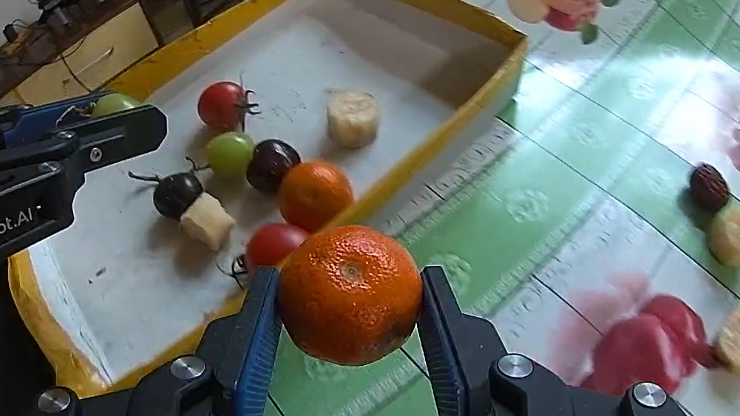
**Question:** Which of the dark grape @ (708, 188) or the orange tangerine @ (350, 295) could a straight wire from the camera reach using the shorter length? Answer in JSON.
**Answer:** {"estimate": "the orange tangerine"}

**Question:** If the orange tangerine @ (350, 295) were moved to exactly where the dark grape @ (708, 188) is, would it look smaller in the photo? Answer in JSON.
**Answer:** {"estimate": "yes"}

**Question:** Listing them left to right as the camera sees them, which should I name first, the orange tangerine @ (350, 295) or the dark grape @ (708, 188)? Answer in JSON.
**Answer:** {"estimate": "the orange tangerine"}

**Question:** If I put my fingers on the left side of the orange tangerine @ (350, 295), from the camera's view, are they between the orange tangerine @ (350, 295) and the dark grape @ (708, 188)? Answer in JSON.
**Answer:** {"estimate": "no"}

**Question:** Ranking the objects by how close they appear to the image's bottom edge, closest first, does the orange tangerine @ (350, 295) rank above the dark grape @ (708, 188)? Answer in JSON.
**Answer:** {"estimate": "yes"}

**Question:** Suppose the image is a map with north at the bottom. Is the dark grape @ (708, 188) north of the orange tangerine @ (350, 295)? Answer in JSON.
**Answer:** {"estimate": "no"}

